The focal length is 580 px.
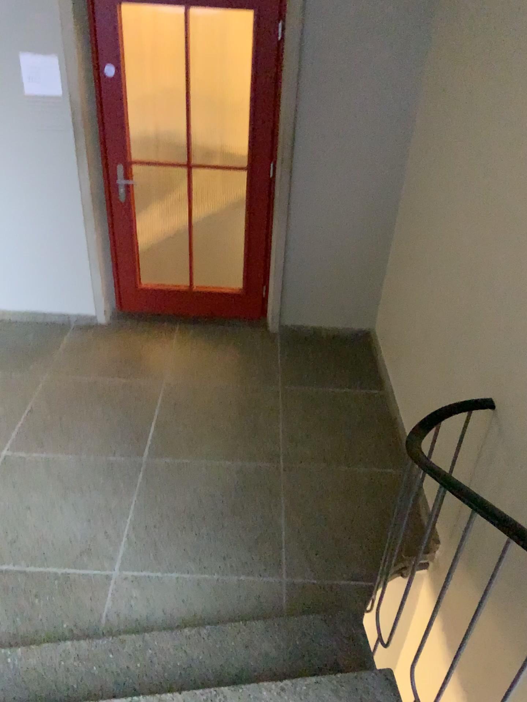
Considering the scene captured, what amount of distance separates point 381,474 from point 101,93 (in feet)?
8.95

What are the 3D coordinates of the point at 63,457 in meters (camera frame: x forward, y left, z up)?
(3.05, 1.04, -0.60)

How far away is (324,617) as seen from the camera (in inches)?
90.3

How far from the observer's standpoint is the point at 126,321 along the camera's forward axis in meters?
4.21

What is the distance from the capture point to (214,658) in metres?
2.07

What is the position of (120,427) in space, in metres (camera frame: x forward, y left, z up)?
(3.27, 0.79, -0.47)

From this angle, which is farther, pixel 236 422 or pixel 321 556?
pixel 236 422

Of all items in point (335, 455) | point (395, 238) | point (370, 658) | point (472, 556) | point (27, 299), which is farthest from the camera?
point (27, 299)

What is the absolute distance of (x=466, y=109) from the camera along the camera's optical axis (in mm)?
2539

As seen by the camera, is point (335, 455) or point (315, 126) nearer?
point (335, 455)

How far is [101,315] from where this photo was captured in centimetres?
413

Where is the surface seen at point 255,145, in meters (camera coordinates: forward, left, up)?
(3.66, 0.04, 1.24)

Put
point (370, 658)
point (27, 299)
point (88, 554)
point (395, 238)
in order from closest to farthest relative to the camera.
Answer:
point (370, 658), point (88, 554), point (395, 238), point (27, 299)

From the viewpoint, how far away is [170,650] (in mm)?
2098

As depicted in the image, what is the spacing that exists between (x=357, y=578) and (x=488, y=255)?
1462mm

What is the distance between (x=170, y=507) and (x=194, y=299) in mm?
1798

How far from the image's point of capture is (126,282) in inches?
163

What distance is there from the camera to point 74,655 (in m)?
2.07

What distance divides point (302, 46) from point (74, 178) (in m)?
1.55

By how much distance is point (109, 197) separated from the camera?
384cm

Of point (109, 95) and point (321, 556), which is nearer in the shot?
point (321, 556)

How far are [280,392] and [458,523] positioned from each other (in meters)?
1.41

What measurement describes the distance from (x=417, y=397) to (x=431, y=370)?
0.29 m
